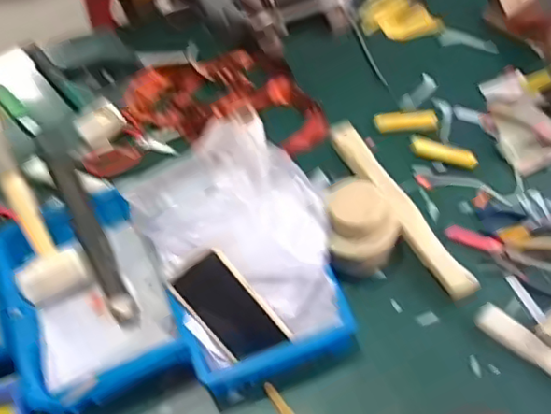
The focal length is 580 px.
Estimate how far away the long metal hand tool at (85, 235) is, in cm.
79.3
